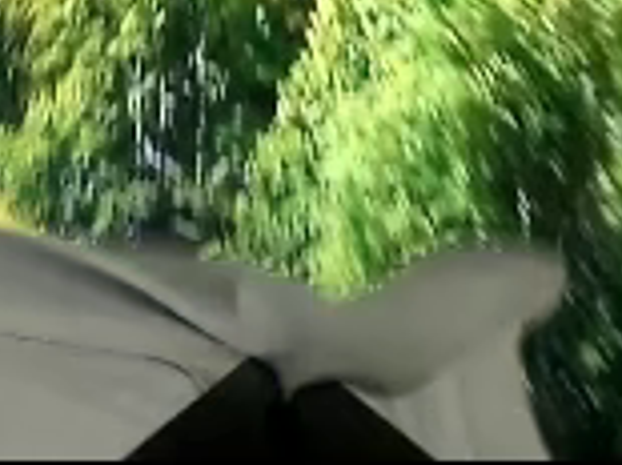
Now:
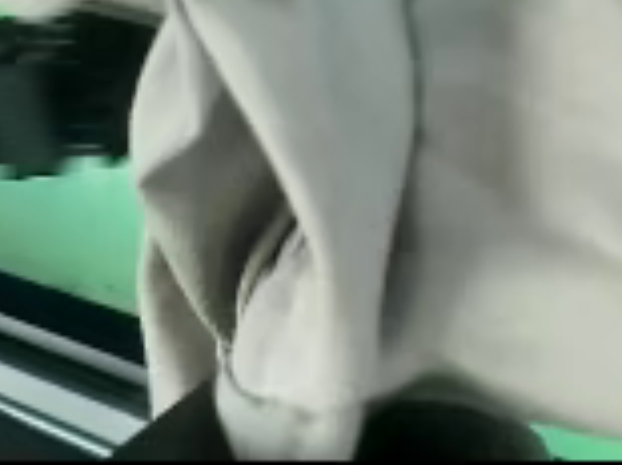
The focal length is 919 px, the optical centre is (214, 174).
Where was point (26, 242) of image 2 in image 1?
out of view
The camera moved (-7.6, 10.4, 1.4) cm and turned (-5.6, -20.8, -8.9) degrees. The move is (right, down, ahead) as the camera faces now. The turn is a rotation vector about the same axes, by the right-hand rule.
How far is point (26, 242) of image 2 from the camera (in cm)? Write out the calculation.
In image 1: out of view, so can't triangulate
Depth: about 61.7 cm
